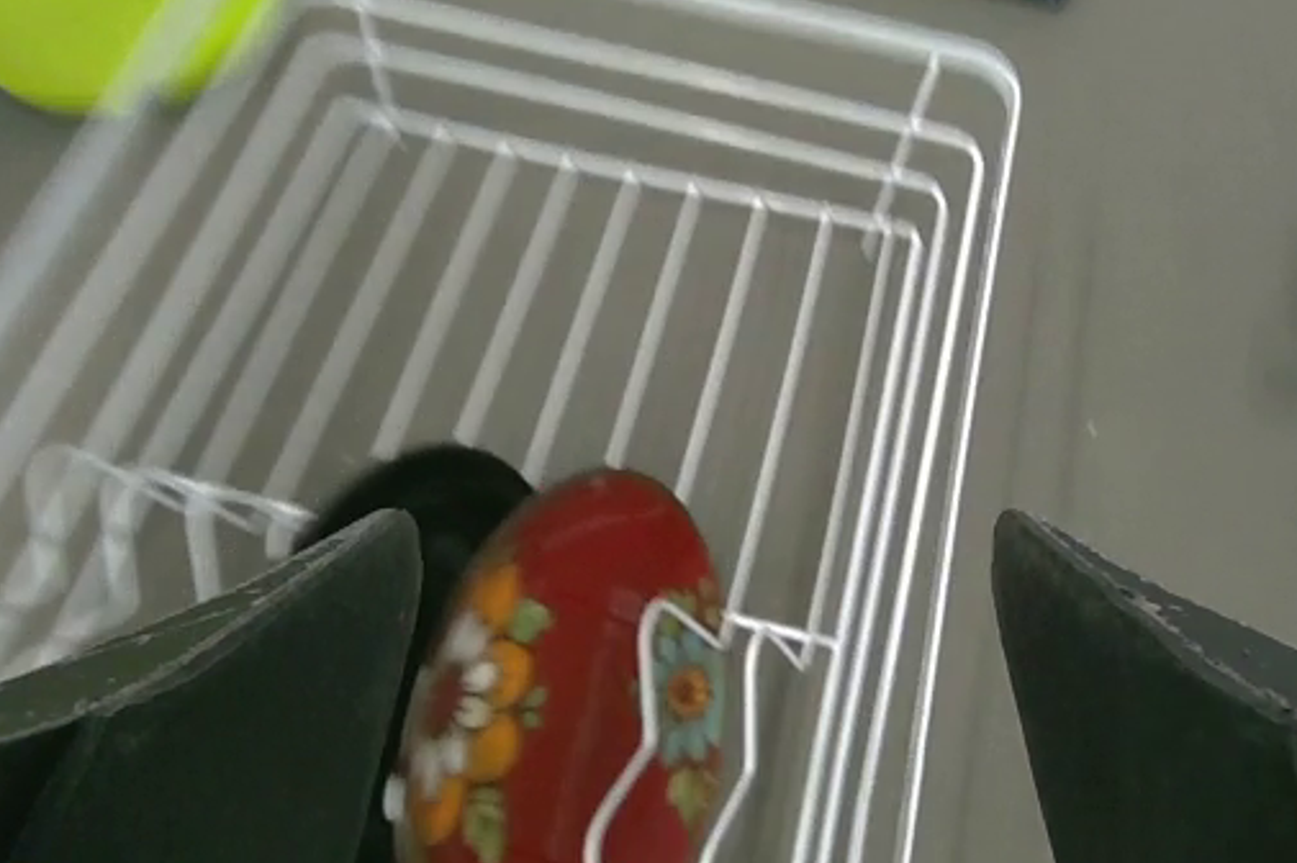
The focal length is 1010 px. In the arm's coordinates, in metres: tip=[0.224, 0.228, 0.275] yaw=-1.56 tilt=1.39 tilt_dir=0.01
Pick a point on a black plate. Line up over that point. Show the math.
Black plate: at (458, 491)
Where the gripper would land: (693, 777)
Gap right in the picture ≈ -0.075 m
Gap up in the picture ≈ 0.072 m
Picture right, in the arm's axes = (cos(yaw), sin(yaw)) = (cos(-1.56), sin(-1.56)) = (0.011, -1.000)
Picture up, in the arm's axes = (-sin(yaw), cos(yaw)) = (1.000, 0.011)
Move = gap right × picture right + gap up × picture up = -0.075 × (0.011, -1.000) + 0.072 × (1.000, 0.011) = (0.071, 0.076) m
Target = tip + move = (0.224, 0.228) + (0.071, 0.076) = (0.295, 0.304) m
Distance to move = √(0.071² + 0.076²) = 0.104 m
Already lined up (within 0.02 m)? 0.104 ≥ 0.02, so no
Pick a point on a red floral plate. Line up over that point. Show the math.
Red floral plate: at (527, 710)
Where the gripper would land: (693, 777)
Gap right in the picture ≈ -0.048 m
Gap up in the picture ≈ 0.008 m
Picture right, in the arm's axes = (cos(yaw), sin(yaw)) = (cos(-1.56), sin(-1.56)) = (0.011, -1.000)
Picture up, in the arm's axes = (-sin(yaw), cos(yaw)) = (1.000, 0.011)
Move = gap right × picture right + gap up × picture up = -0.048 × (0.011, -1.000) + 0.008 × (1.000, 0.011) = (0.007, 0.048) m
Target = tip + move = (0.224, 0.228) + (0.007, 0.048) = (0.231, 0.276) m
Distance to move = √(0.007² + 0.048²) = 0.049 m
Already lined up (within 0.02 m)? 0.049 ≥ 0.02, so no
